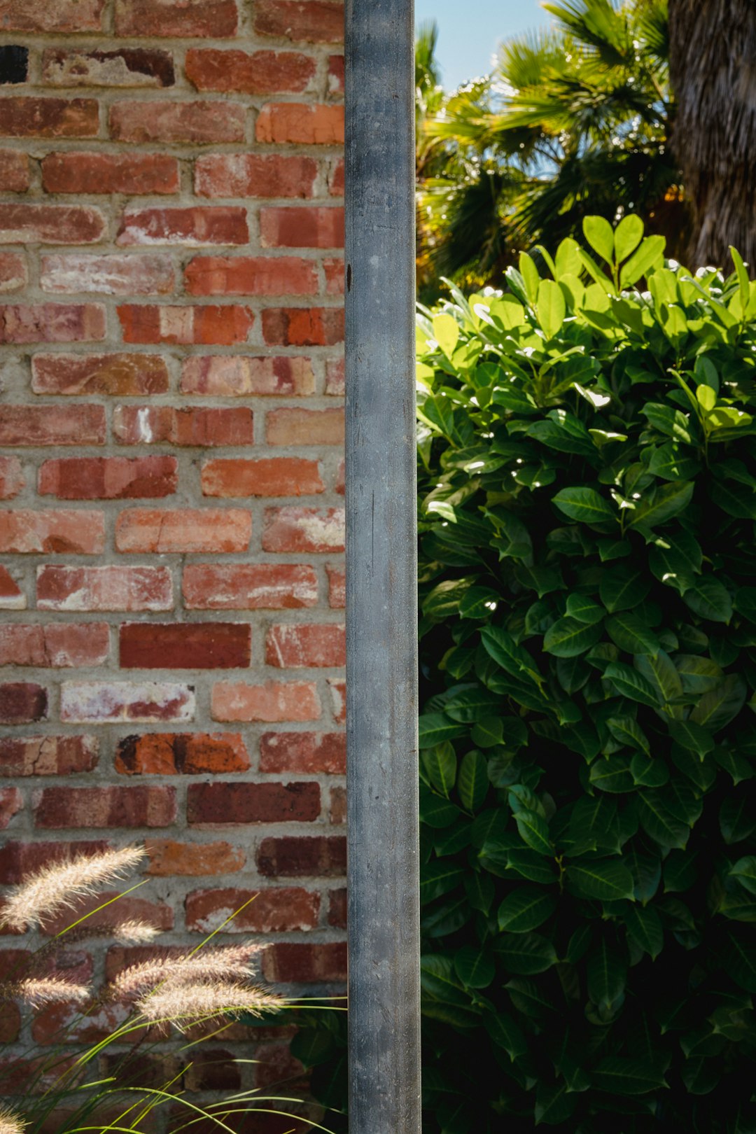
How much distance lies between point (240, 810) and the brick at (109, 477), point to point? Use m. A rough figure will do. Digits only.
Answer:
0.5
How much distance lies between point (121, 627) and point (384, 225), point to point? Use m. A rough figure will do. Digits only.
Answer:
0.9
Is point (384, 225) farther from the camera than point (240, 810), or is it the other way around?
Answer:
point (240, 810)
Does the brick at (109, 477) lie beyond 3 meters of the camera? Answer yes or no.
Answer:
No
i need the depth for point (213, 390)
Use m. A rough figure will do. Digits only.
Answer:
1.9
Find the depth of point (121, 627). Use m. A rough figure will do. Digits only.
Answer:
1.9
